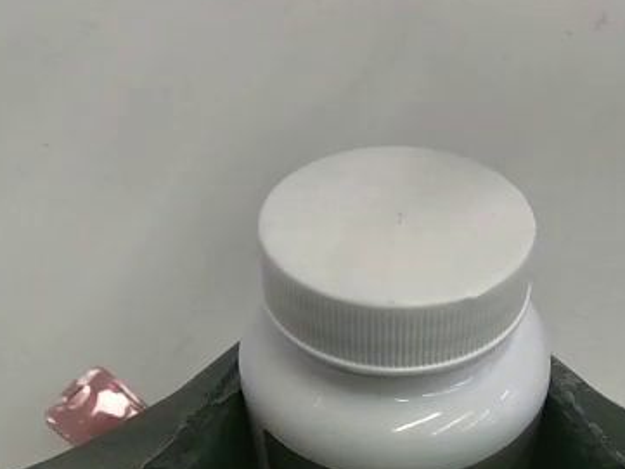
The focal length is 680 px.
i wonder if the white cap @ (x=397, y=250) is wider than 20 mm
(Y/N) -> Y.
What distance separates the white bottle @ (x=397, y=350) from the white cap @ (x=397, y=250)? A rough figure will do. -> About 13 mm.
